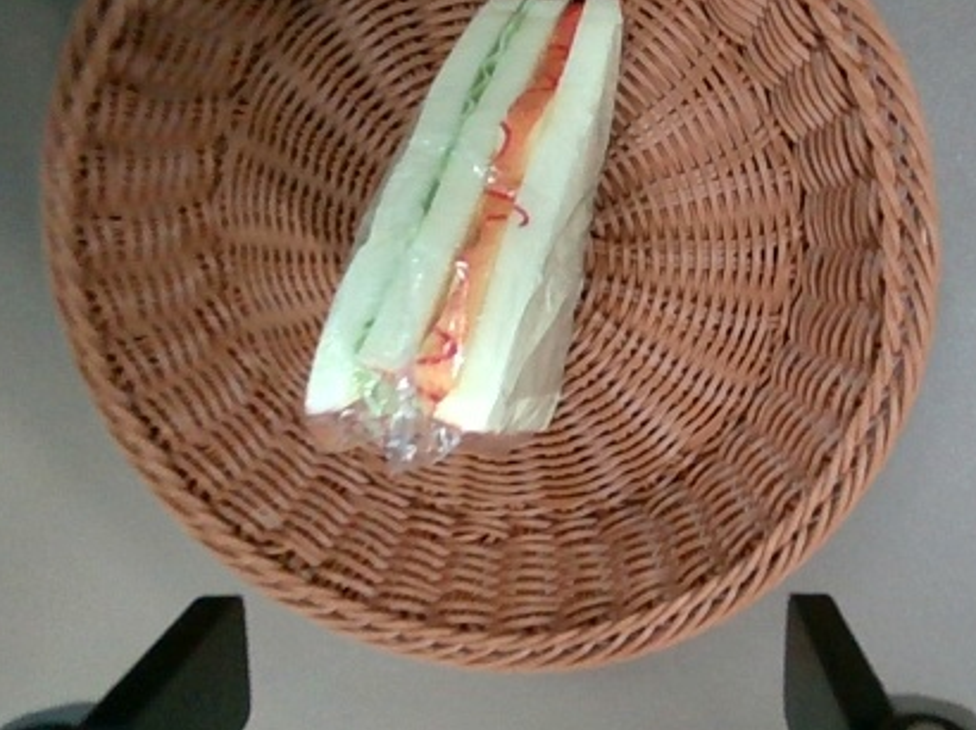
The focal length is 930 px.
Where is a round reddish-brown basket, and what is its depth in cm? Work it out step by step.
Pixel: (270, 20)
Opposite edges: (45, 190), (936, 246)
Size in pixels = sqrt((936 - 45)^2 + (246 - 190)^2) = 893 px
Physical size ≈ 28.9 cm
Distance = focal length * physical size / size in pixels = 930 * 28.9 / 893 = 30.1 cm
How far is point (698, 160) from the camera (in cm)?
31.5
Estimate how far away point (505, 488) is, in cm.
36.1
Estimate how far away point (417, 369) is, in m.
0.226
